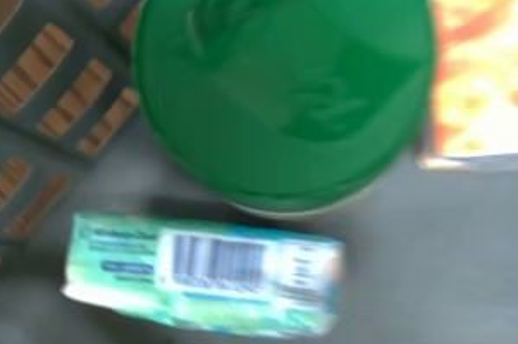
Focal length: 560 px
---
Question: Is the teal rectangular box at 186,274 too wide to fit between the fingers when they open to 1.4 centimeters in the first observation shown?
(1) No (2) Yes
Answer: (2)

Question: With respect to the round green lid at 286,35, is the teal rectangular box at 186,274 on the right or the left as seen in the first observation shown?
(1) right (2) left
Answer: (2)

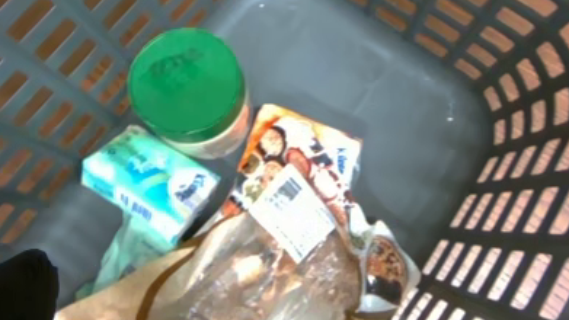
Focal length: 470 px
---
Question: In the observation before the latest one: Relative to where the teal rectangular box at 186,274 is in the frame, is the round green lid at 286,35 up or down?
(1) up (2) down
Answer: (1)

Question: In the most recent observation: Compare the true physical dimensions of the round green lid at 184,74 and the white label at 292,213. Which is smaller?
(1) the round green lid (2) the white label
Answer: (2)

